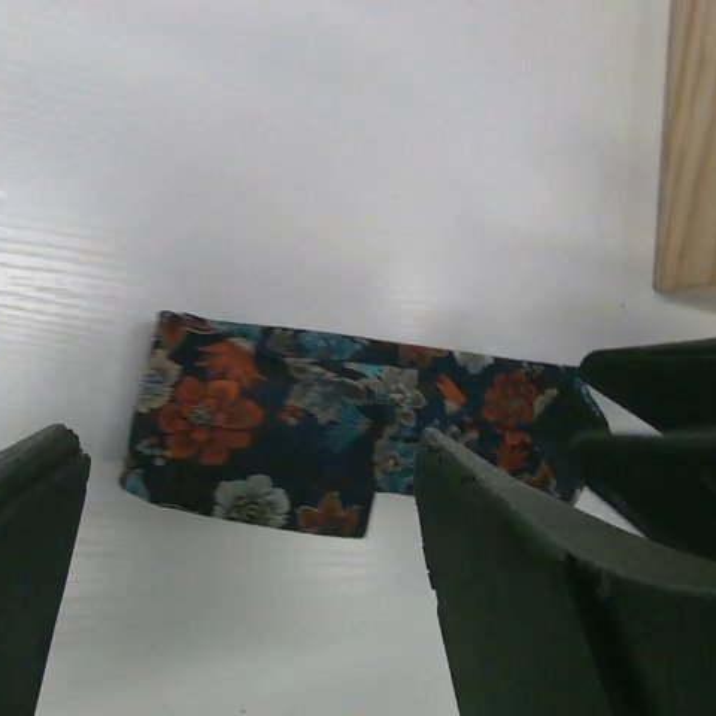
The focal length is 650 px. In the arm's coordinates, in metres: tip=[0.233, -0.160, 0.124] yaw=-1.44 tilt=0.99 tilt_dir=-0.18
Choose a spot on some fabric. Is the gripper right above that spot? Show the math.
Fabric: at (287, 413)
Where the gripper would land: (168, 422)
Error right in the picture ≈ 0.038 m
Error up in the picture ≈ 0.003 m
Picture right, in the arm's axes = (cos(yaw), sin(yaw)) = (cos(-1.44), sin(-1.44)) = (0.130, -0.991)
Picture up, in the arm's axes = (-sin(yaw), cos(yaw)) = (0.991, 0.130)
Move = error right × picture right + error up × picture up = 0.038 × (0.130, -0.991) + 0.003 × (0.991, 0.130) = (0.008, -0.037) m
Target = tip + move = (0.233, -0.160) + (0.008, -0.037) = (0.241, -0.197) m
Distance to move = √(0.008² + (-0.037)²) = 0.038 m
Lined up (within 0.02 m)? 0.038 ≥ 0.02, so no
